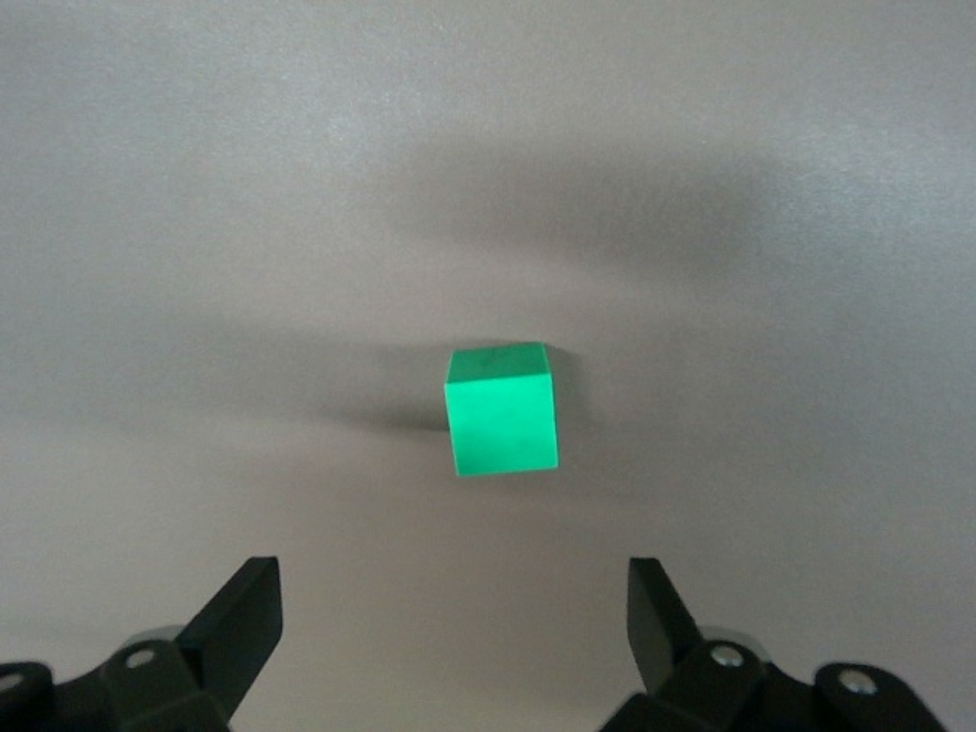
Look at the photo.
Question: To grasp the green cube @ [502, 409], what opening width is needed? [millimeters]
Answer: Around 34 millimeters

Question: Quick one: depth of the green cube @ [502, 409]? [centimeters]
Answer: Around 19 centimeters

